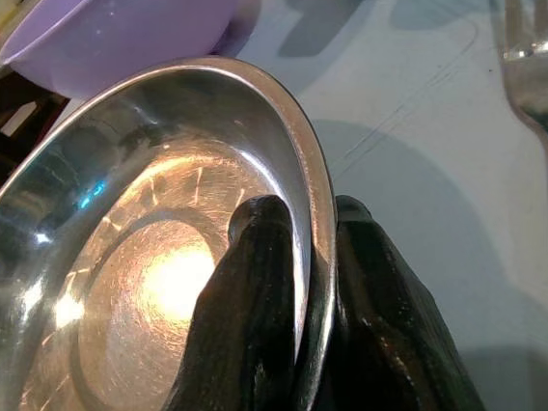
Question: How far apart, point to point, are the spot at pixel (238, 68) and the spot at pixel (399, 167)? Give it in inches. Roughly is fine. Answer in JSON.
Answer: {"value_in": 2}

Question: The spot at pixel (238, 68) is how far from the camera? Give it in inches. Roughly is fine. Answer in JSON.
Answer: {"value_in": 4}

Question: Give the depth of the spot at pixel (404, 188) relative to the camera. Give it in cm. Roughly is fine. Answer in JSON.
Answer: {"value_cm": 11}

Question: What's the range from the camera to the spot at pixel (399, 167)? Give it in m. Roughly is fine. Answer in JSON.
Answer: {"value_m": 0.11}

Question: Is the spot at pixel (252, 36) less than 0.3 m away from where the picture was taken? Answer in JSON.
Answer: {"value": true}

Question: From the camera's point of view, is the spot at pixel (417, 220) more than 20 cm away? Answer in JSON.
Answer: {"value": false}

